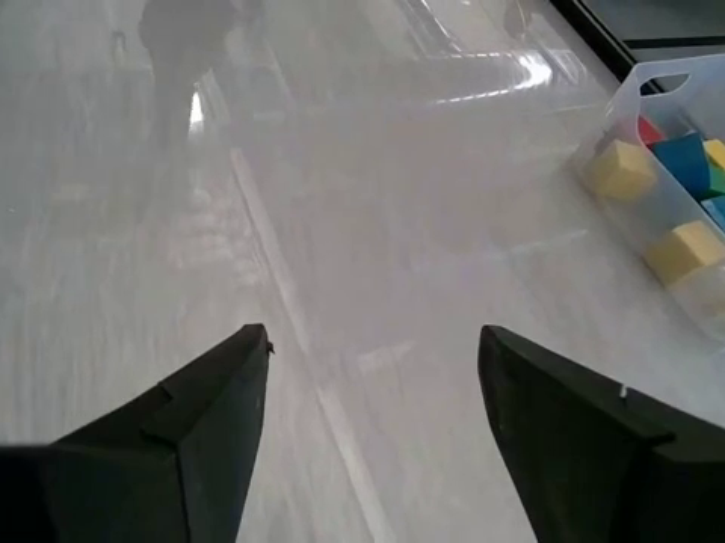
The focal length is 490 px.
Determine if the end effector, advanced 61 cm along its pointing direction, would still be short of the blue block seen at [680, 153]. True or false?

False.

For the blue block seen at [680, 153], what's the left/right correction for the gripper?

Right: 24.9 cm.

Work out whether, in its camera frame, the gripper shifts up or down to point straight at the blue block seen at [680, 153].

Up.

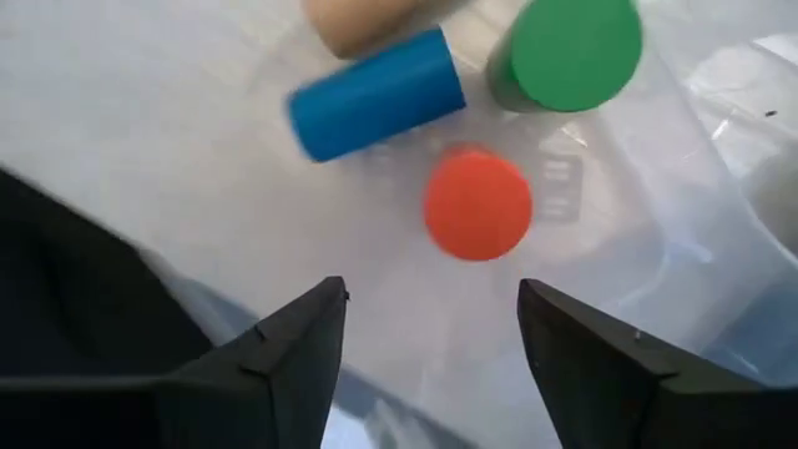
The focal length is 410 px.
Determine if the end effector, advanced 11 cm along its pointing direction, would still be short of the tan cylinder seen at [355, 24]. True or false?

False.

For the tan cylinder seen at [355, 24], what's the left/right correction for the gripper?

Left: 2.4 cm.

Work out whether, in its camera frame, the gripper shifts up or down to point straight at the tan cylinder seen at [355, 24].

Up.

